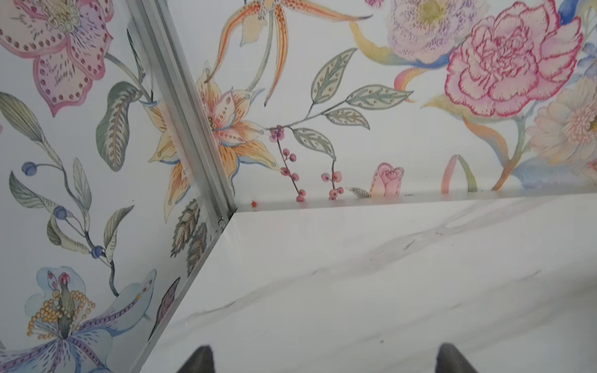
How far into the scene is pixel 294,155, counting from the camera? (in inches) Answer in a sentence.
From where the picture was taken, pixel 294,155 is about 21.0 in away.
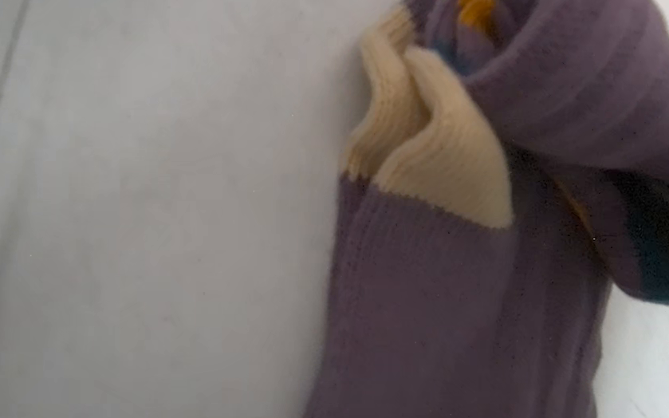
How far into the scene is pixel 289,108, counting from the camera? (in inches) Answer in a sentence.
From where the picture was taken, pixel 289,108 is about 4.0 in away.
